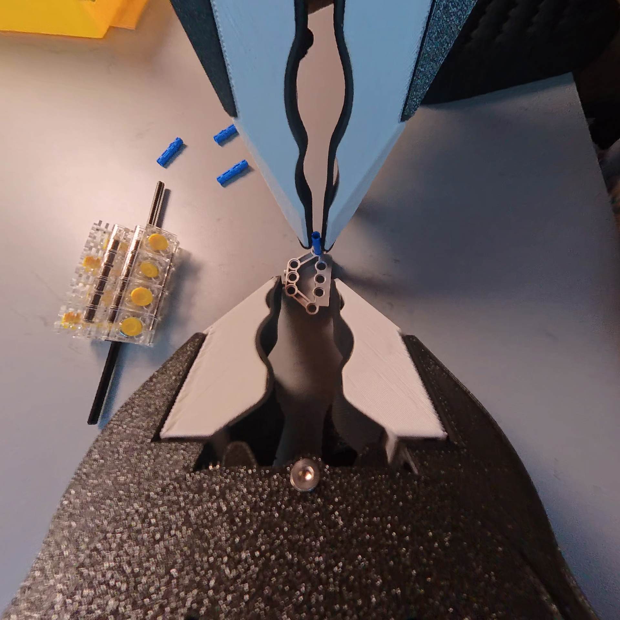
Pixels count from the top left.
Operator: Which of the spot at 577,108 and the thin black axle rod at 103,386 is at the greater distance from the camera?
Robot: spot at 577,108
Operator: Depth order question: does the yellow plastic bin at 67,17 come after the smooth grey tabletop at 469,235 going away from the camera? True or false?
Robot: True.
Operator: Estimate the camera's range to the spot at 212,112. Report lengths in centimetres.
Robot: 19.6
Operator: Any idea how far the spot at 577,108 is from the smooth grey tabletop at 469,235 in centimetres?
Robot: 13.2
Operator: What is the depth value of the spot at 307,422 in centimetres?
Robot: 13.7
